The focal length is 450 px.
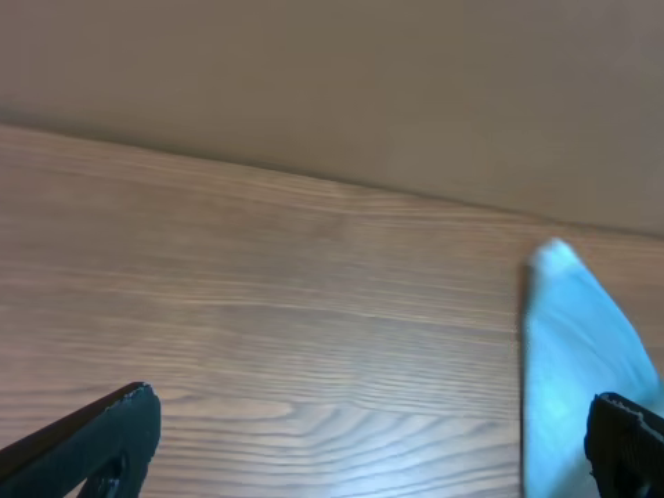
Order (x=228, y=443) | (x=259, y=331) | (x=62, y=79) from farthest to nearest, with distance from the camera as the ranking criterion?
(x=62, y=79) → (x=259, y=331) → (x=228, y=443)

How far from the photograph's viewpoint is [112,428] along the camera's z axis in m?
0.083

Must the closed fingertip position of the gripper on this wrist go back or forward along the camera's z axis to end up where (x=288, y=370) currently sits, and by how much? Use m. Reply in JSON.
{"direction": "forward", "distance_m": 0.306}

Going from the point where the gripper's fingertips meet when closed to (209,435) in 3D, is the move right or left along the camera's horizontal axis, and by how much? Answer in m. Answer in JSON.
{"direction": "left", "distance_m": 0.104}

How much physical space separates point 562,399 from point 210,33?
459 millimetres

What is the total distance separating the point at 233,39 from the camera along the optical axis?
38.0cm

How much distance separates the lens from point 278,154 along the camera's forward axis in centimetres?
50.2

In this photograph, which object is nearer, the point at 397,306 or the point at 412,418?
the point at 412,418

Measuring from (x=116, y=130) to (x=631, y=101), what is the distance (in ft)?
1.674

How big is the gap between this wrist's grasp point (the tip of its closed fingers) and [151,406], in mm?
46

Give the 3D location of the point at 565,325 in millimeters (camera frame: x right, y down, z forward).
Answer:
(250, 82, 458)

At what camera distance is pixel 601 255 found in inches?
20.77

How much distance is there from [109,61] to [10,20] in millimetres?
74

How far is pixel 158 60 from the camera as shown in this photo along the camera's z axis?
1.343 ft

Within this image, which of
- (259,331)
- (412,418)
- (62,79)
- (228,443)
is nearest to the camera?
(228,443)

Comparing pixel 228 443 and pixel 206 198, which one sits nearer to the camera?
pixel 228 443

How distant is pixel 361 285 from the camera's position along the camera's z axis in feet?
1.497

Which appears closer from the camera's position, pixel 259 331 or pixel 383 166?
pixel 259 331

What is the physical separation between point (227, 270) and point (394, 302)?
0.549 ft

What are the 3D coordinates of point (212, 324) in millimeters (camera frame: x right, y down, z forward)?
(-106, 67, 414)

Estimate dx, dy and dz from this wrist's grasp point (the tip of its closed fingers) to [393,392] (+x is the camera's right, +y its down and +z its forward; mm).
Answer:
(47, 95, 307)

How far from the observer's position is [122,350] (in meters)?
0.391

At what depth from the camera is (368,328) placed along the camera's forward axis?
0.433m

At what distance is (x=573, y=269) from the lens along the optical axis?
1.648ft

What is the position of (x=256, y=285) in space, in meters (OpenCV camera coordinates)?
(-0.071, 0.035, 0.440)

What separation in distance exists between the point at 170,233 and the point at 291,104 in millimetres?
172

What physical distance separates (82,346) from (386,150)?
0.332 m
